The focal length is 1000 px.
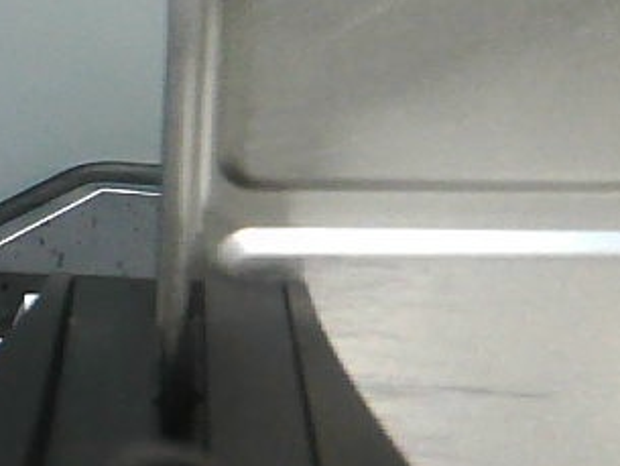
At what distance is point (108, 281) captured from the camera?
11.5 cm

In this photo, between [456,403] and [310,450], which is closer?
[310,450]

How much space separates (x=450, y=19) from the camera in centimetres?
12.7

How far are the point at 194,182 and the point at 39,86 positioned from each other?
0.825 m

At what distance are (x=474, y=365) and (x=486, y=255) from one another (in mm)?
15

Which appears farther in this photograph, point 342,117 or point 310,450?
point 342,117

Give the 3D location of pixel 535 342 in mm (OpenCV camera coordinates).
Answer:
(28, 14, 136)

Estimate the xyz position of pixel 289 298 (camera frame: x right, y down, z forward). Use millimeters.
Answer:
(-2, 7, 114)

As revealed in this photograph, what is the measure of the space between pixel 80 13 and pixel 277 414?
34.61 inches

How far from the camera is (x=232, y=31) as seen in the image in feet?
0.419

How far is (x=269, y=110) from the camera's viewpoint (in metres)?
0.124

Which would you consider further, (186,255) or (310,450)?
(186,255)

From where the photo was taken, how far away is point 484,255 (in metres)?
0.131

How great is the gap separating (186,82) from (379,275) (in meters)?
0.035

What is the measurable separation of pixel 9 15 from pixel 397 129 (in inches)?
32.56

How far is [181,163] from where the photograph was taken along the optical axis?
0.435ft

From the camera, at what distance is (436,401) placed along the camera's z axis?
13.7 centimetres

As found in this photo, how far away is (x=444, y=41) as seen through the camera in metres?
0.127

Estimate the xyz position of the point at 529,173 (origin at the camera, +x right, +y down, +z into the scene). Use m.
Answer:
(0.027, -0.008, 0.130)

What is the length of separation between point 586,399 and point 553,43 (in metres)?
0.047

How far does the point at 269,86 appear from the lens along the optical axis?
12.5cm
